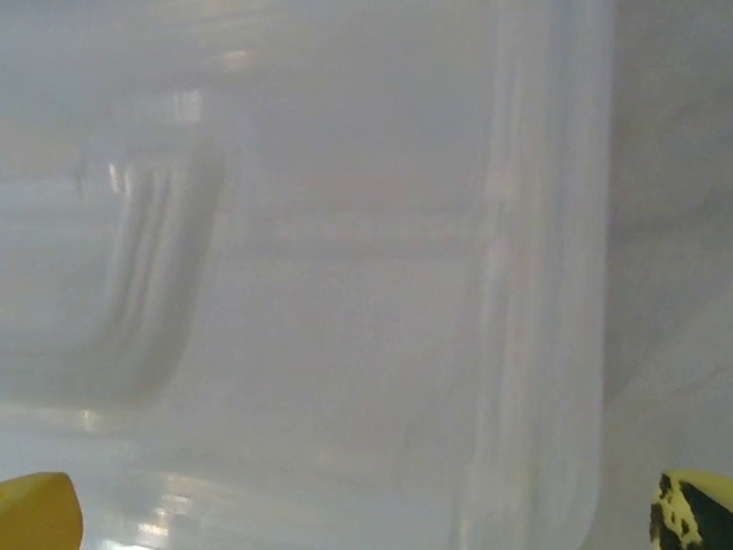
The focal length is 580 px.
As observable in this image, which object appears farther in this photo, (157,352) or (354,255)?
(157,352)

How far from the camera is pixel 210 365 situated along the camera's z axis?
23.7cm

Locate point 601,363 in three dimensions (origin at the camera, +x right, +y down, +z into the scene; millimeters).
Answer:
(77, 29, 190)

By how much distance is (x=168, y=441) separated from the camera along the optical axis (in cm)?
23.9

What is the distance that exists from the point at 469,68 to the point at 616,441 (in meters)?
0.141

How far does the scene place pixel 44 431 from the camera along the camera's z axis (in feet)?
0.860

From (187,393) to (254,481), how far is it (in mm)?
47

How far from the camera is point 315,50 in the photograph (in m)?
0.241

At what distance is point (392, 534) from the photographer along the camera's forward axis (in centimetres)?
20.4

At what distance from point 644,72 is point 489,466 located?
0.144 meters

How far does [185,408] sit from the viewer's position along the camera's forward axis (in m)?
0.238

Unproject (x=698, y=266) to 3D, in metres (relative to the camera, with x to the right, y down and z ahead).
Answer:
(0.105, -0.003, 0.184)

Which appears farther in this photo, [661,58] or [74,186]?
[74,186]

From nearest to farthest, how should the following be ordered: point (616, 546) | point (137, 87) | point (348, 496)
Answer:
point (616, 546), point (348, 496), point (137, 87)

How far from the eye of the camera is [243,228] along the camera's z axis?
0.792 ft

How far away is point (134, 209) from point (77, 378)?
8.2 cm

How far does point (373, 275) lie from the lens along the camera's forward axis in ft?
0.720

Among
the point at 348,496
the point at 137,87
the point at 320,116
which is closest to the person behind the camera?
the point at 348,496

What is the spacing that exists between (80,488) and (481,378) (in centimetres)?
18.4

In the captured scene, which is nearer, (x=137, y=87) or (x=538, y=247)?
(x=538, y=247)

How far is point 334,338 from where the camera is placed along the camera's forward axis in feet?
0.726

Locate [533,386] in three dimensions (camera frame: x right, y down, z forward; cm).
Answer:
(5.7, 3.8, 19.6)
